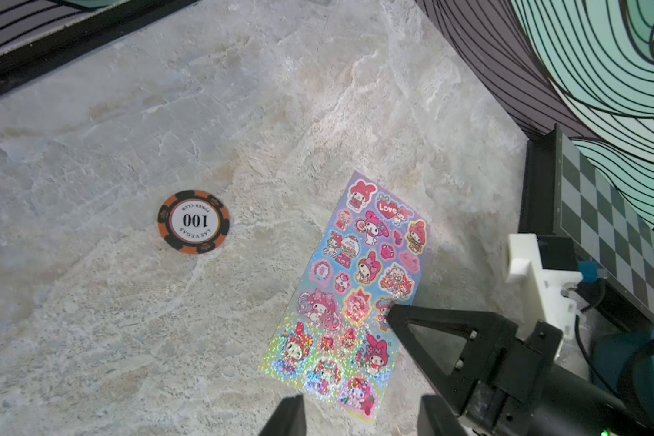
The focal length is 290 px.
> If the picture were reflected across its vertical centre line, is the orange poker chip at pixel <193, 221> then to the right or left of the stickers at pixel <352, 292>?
Right
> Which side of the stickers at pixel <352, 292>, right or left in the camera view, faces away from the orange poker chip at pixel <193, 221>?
Right
